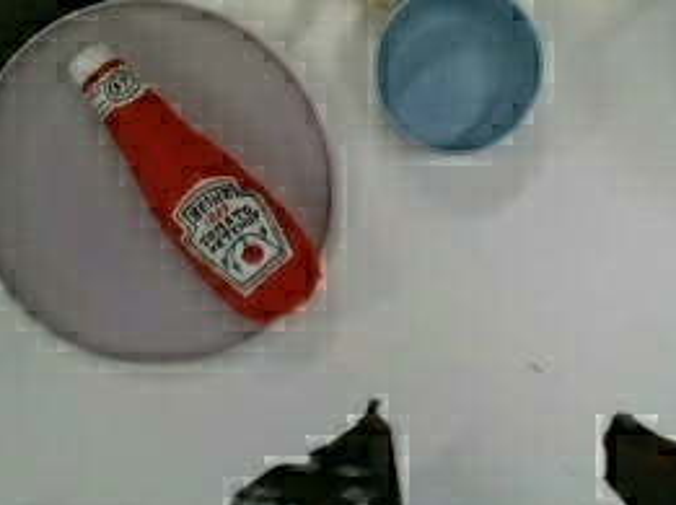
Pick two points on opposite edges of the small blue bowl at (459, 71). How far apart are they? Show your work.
True size ≈ 11.0 cm
Edge pixels: (376, 76), (540, 76)
Size in pixels = 540 − 376 = 164 px
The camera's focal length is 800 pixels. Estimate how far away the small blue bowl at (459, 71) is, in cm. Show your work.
Distance = focal length × true size / size in pixels = 800 × 11.0 / 164 = 53.7 cm
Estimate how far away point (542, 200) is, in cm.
57.0
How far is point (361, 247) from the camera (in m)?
0.562
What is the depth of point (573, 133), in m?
0.568
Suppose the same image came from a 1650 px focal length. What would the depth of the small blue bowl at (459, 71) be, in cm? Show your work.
Distance = focal length × true size / size in pixels = 1650 × 11.0 / 164 = 110.7 cm
